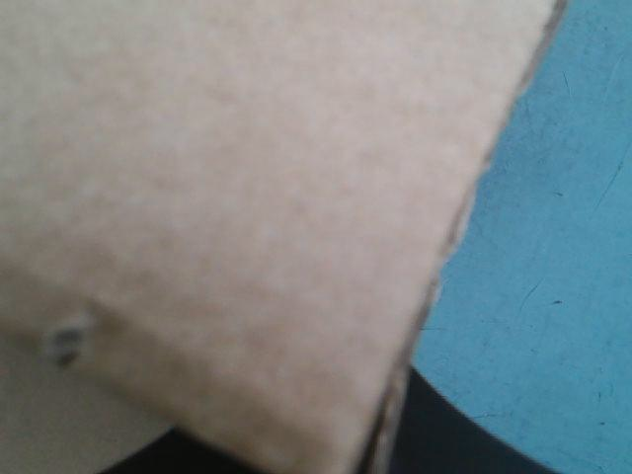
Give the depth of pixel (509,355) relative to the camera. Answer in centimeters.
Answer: 24.0 cm
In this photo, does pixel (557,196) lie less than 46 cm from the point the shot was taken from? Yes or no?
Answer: Yes
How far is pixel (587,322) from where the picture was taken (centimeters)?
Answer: 24.6 cm
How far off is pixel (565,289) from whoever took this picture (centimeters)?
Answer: 24.9 cm
